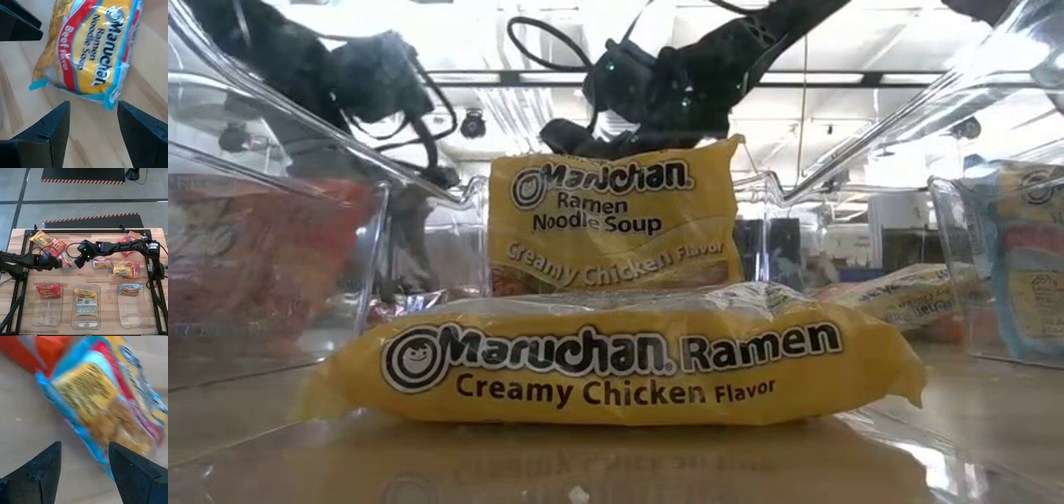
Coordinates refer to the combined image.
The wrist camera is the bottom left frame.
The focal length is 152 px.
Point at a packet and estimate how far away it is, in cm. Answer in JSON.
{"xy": [108, 406], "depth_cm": 10.7}
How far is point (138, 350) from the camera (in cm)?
18.5
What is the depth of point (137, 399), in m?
0.123
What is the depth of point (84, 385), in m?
0.102
